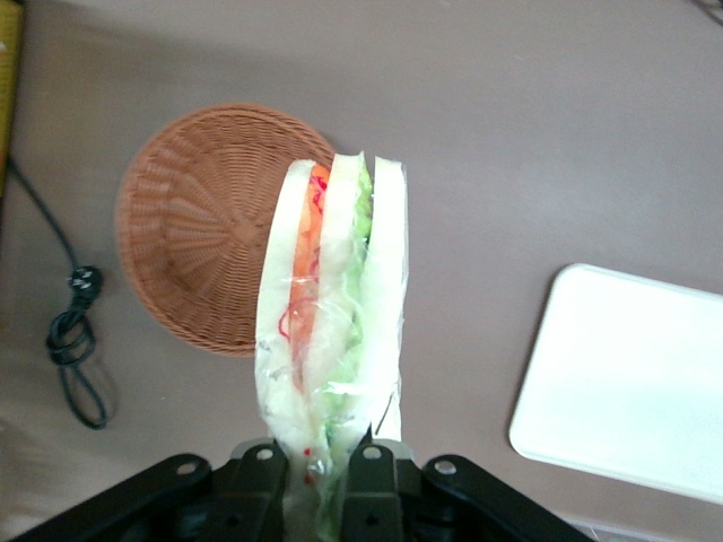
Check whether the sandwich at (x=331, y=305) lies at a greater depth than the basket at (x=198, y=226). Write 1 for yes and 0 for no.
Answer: 0
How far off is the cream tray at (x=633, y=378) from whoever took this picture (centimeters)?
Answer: Looks like 56.7 cm.
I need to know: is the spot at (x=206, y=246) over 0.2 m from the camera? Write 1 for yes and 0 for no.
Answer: 1
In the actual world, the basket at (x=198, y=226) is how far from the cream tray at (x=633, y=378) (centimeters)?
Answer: Somewhere around 59.3 cm.
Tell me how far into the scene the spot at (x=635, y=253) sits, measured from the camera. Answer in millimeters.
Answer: The camera is 545 mm from the spot at (x=635, y=253).
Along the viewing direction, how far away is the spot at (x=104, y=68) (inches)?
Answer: The spot at (x=104, y=68) sits about 21.2 in away.
